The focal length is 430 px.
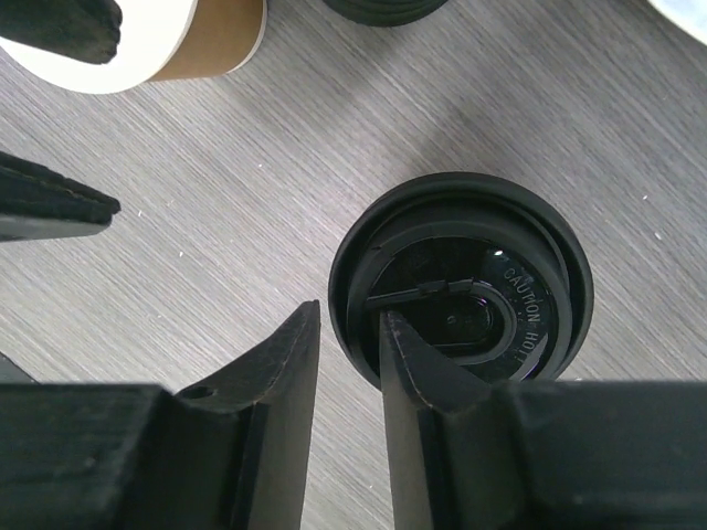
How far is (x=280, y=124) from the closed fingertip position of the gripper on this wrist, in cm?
13.0

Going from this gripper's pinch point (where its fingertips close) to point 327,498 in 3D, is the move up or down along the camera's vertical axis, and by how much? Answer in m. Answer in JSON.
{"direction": "down", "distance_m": 0.153}

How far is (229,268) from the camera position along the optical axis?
265mm

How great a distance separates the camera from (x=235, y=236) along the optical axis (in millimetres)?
257

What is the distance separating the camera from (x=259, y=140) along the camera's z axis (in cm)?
23.6

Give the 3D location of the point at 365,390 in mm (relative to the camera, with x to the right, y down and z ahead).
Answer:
(6, 81, 277)

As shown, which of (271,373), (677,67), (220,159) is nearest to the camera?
(271,373)

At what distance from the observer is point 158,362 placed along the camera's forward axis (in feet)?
0.981

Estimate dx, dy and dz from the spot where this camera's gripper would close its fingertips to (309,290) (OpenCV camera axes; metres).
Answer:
(-0.024, -0.002, 0.111)

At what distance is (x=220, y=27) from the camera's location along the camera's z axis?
0.161m

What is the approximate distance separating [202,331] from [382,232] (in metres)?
0.191

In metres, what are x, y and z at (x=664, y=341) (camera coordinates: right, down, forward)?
(0.169, 0.042, 0.234)

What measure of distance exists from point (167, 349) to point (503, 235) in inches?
9.81

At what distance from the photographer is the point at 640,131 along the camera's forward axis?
0.667 feet

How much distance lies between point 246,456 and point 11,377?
14.71 inches

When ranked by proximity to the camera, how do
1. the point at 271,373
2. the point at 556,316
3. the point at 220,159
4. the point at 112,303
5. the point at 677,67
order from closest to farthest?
1. the point at 271,373
2. the point at 556,316
3. the point at 677,67
4. the point at 220,159
5. the point at 112,303

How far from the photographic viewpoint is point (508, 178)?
0.220 metres

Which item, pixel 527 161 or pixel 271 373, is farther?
pixel 527 161

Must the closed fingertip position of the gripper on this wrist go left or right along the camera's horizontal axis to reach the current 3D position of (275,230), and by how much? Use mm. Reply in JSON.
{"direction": "left", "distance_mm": 43}

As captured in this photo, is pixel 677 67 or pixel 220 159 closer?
pixel 677 67

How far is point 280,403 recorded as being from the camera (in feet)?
0.242

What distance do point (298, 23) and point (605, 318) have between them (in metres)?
0.224

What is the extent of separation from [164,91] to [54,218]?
0.640ft

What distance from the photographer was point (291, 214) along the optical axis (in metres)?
0.247

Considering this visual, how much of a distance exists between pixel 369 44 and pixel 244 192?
10.3 centimetres

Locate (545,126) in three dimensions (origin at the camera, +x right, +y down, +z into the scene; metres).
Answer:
(0.093, -0.067, 0.209)
